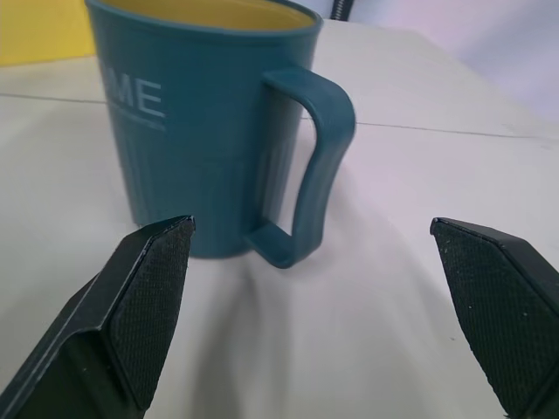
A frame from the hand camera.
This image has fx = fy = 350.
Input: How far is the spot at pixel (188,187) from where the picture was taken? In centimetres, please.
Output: 13 centimetres
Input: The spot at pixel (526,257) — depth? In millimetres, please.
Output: 70 millimetres
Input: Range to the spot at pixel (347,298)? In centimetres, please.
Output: 16 centimetres
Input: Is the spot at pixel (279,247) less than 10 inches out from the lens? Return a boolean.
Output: True
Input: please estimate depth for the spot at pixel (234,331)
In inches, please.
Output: 5 inches
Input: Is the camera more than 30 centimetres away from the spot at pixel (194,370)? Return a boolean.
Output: False
